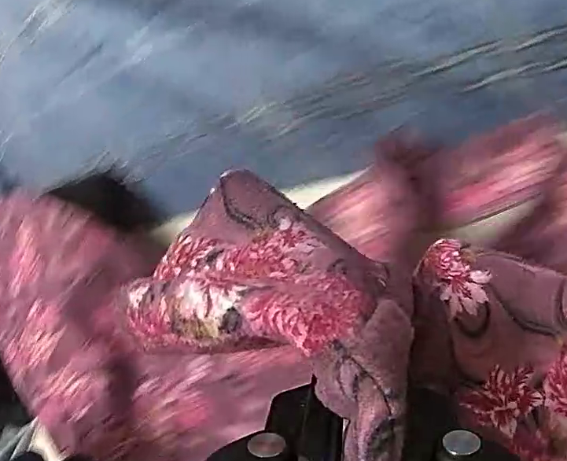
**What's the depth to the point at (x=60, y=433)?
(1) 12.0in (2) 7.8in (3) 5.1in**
1

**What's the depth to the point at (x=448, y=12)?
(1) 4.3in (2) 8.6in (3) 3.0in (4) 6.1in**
2

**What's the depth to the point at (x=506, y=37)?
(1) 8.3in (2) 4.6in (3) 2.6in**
1

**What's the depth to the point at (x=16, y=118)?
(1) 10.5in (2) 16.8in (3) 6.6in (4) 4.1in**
2

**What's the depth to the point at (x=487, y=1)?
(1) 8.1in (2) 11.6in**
1

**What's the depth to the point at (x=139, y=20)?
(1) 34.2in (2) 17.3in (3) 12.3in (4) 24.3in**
3

